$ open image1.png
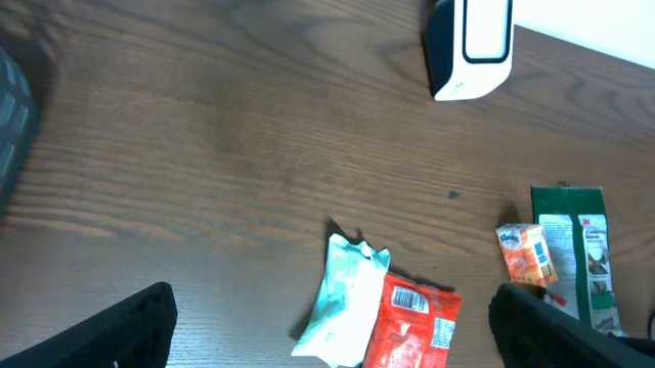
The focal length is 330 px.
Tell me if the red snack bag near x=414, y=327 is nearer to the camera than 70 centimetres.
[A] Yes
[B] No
[A] Yes
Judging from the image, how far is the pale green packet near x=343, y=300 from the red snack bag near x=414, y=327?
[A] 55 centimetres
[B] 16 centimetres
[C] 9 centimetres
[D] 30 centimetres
[C] 9 centimetres
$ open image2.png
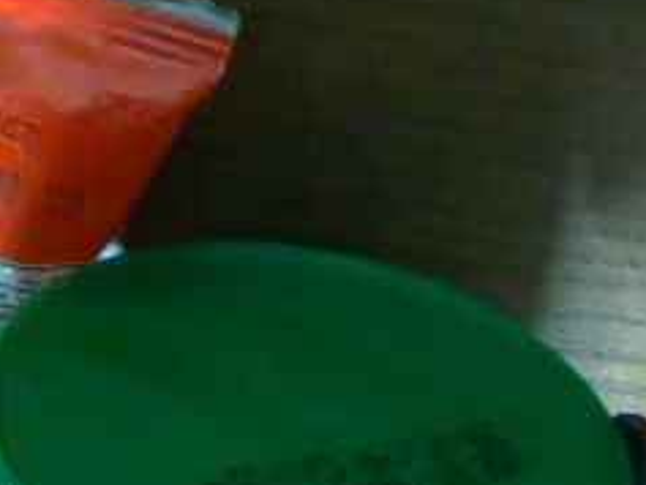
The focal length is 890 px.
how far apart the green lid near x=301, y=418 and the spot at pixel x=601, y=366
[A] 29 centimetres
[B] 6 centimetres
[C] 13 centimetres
[B] 6 centimetres
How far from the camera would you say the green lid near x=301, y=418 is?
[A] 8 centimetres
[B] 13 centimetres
[A] 8 centimetres
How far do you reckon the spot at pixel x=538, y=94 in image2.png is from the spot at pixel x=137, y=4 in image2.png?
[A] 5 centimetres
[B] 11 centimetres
[A] 5 centimetres
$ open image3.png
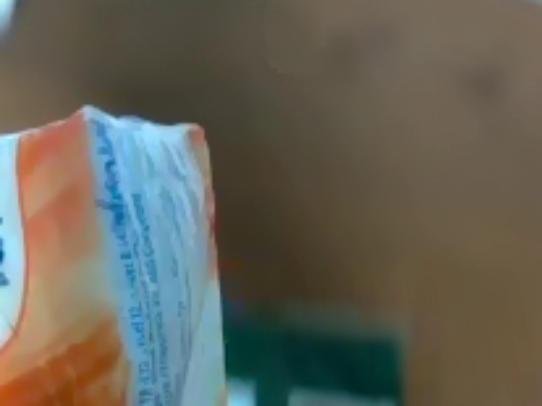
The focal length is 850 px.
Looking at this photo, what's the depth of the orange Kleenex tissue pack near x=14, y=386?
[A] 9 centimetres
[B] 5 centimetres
[A] 9 centimetres
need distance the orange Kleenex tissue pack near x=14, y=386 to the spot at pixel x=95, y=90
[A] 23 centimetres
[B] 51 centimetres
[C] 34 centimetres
[C] 34 centimetres
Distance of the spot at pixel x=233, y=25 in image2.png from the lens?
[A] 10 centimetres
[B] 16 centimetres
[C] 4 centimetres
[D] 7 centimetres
[A] 10 centimetres
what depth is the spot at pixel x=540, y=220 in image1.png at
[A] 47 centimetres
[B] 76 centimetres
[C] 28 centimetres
[A] 47 centimetres
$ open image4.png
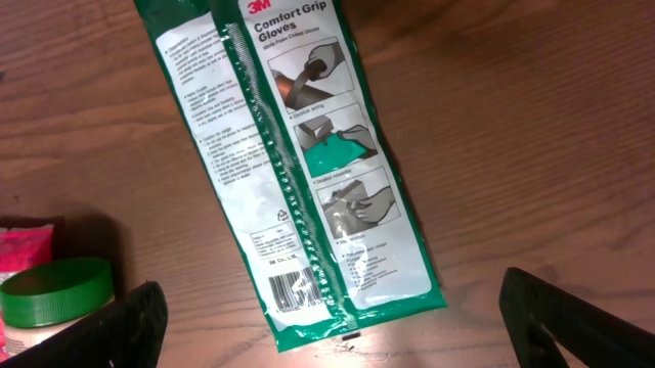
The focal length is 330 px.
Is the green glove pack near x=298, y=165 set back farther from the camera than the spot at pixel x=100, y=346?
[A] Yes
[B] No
[A] Yes
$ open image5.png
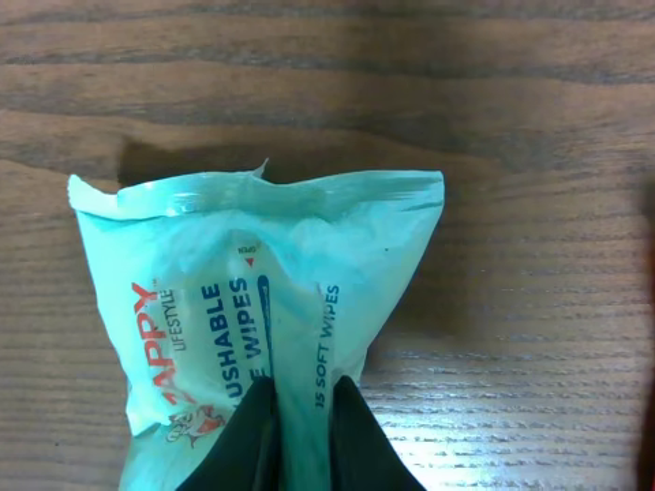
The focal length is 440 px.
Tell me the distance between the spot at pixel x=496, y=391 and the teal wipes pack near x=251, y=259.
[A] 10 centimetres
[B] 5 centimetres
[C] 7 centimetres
[C] 7 centimetres
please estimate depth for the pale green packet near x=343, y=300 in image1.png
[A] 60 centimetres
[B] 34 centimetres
[B] 34 centimetres
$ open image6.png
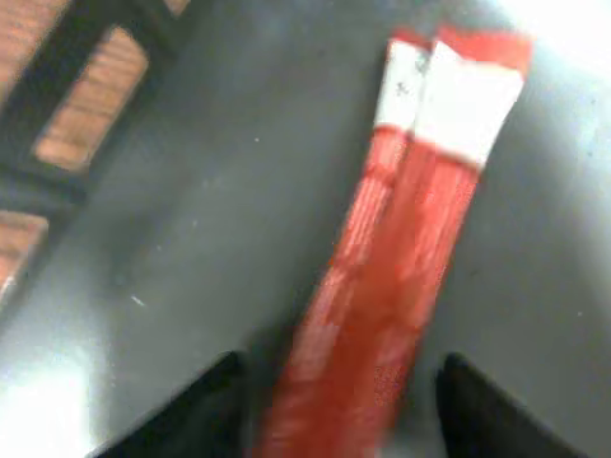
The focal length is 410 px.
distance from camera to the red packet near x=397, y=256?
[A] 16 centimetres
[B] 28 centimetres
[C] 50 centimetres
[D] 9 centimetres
[D] 9 centimetres
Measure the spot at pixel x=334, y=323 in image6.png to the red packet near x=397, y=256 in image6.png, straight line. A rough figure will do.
2 centimetres
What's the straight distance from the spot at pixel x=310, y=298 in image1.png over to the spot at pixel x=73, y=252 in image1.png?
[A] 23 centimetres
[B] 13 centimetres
[A] 23 centimetres
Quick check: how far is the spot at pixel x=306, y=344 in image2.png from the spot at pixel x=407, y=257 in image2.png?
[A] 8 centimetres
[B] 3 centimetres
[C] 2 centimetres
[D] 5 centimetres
[B] 3 centimetres
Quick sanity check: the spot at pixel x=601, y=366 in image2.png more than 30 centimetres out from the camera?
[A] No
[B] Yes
[A] No
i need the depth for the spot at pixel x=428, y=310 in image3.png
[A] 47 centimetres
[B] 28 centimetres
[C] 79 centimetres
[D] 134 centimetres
[A] 47 centimetres
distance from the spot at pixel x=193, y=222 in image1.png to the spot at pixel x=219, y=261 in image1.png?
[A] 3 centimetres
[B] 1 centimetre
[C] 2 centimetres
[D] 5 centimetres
[D] 5 centimetres
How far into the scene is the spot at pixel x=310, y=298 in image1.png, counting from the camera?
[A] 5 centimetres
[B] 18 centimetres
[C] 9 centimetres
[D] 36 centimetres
[D] 36 centimetres
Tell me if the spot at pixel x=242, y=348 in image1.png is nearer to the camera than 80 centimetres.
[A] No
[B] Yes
[B] Yes
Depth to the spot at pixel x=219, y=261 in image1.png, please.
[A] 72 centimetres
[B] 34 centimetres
[B] 34 centimetres
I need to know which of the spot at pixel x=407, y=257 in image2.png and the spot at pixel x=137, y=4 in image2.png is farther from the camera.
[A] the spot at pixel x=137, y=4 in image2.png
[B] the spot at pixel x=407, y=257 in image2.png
[B] the spot at pixel x=407, y=257 in image2.png
